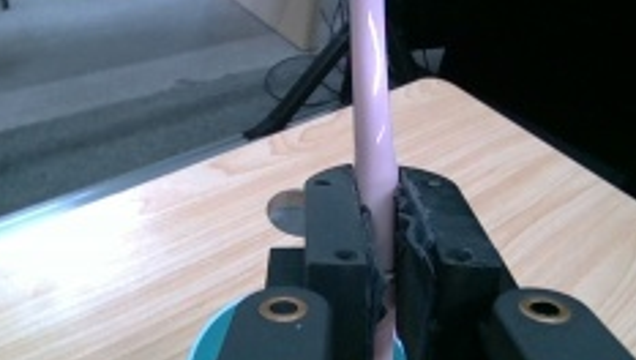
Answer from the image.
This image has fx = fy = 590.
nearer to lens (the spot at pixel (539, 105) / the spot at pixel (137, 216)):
spot at pixel (137, 216)
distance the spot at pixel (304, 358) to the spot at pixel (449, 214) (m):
0.04
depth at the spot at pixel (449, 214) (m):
0.09
